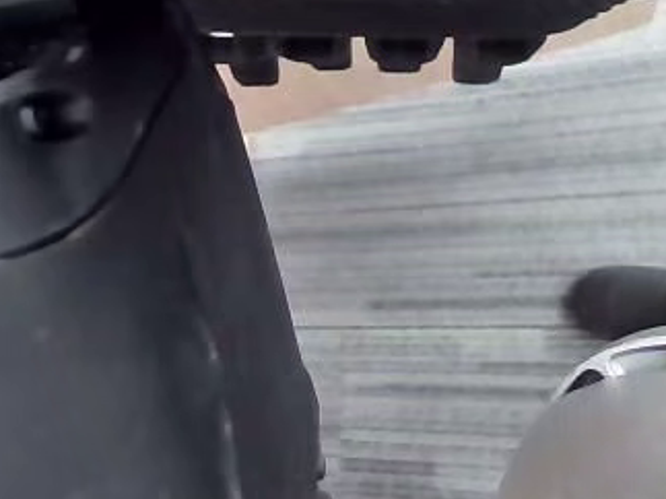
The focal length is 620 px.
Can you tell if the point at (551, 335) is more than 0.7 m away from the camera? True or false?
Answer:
False
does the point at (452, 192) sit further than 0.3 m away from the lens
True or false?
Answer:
True
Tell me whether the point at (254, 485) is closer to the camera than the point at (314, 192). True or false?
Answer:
True
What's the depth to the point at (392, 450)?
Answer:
Estimated at 0.600 m.
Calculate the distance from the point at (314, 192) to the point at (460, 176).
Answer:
It comes to 0.153 m.
